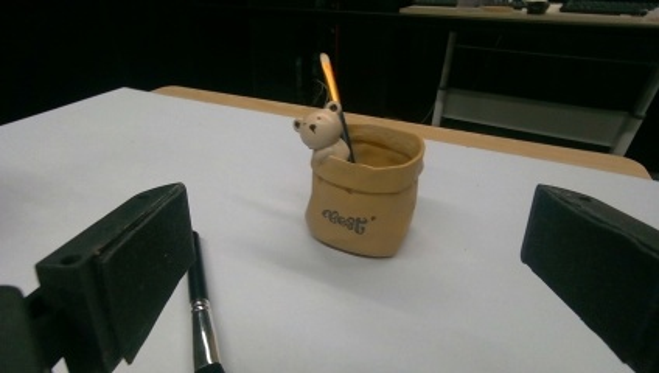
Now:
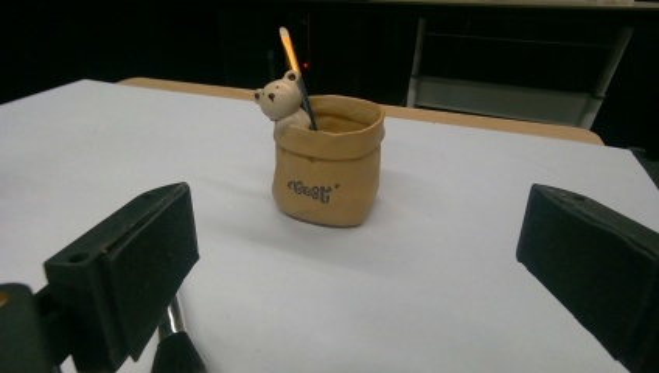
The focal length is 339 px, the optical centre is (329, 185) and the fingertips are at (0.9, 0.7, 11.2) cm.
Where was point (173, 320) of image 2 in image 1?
[208, 351]
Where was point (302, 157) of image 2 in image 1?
[339, 188]
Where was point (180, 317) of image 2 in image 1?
[215, 348]
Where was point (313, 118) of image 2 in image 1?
[351, 148]
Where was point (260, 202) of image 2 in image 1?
[292, 226]
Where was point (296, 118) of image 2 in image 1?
[335, 149]
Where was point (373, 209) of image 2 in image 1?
[406, 239]
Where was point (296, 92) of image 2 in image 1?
[337, 123]
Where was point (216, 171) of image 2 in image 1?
[248, 190]
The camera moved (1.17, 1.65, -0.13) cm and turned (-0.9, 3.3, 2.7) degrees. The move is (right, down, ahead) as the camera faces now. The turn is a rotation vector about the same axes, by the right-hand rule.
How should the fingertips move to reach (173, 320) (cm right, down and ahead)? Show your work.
Match in image 1: (208, 351)
Lens distortion: small
Without the rotation = (208, 351) rotated by (0.9, -3.3, -2.7) degrees = (195, 354)
Parallax in y = 354 - 320 = 34 px
Pixels from centre = 354 - 185 = 169 px
Depth = (focal length × move down - pixels from centre × move ahead) / parallax = (339 × 1.65 - 169 × (-0.13)) / 34 = (559.35 - (-21.97)) / 34 = 581.32 / 34 = 17.1 cm
Right of the camera = (x - centre x) × depth / focal length = (173 - 329) × 17.1 / 339 = -7.9 cm
Down from the camera = (y - centre y) × depth / focal length = (320 - 185) × 17.1 / 339 = 6.8 cm
From the fingertips = (right, down, depth) - fingertips = (-7.9, 6.8, 17.1) - (0.9, 0.7, 11.2) = (-8.8, 6.1, 5.9) cm
Is that point where the fingertips would close? no
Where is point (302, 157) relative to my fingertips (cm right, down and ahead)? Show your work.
Match in image 1: (339, 188)
Lens distortion: small
Without the rotation = (339, 188) rotated by (0.9, -3.3, -2.7) degrees = (319, 183)
Parallax in y = 183 - 157 = 26 px
Pixels from centre = 183 - 185 = -2 px
Depth = (focal length × move down - pixels from centre × move ahead) / parallax = (339 × 1.65 - (-2) × (-0.13)) / 26 = (559.35 - 0.26) / 26 = 559.09 / 26 = 21.5 cm
Right of the camera = (x - centre x) × depth / focal length = (302 - 329) × 21.5 / 339 = -1.7 cm
Down from the camera = (y - centre y) × depth / focal length = (157 - 185) × 21.5 / 339 = -1.8 cm
From the fingertips = (right, down, depth) - fingertips = (-1.7, -1.8, 21.5) - (0.9, 0.7, 11.2) = (-2.6, -2.5, 10.3) cm
Is that point where the fingertips would close? no
